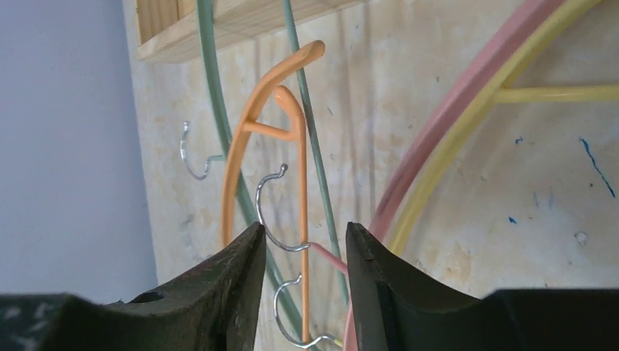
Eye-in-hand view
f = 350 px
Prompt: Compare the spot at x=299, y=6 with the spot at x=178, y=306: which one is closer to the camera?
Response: The spot at x=178, y=306 is nearer the lens.

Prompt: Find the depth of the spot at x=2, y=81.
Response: About 60.8 cm.

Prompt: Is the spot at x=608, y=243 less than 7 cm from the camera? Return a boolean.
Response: false

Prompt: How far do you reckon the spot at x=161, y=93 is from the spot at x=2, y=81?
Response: Approximately 30.9 cm.

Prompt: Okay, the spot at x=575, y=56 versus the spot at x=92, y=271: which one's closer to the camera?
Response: The spot at x=575, y=56 is closer to the camera.

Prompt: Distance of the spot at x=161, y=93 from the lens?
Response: The spot at x=161, y=93 sits about 54.1 cm away.

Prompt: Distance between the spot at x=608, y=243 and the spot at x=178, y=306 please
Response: Around 14.9 cm.

